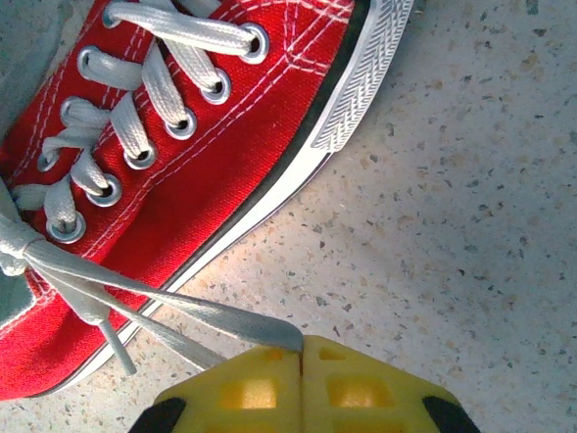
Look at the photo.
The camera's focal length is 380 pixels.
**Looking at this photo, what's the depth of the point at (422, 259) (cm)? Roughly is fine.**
about 13 centimetres

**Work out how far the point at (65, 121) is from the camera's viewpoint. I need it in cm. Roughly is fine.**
about 11 centimetres

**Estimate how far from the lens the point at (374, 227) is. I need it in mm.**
about 131 millimetres

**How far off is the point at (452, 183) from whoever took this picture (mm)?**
about 121 millimetres

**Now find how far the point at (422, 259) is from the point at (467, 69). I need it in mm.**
about 61 millimetres

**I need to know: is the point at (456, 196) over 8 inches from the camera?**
no

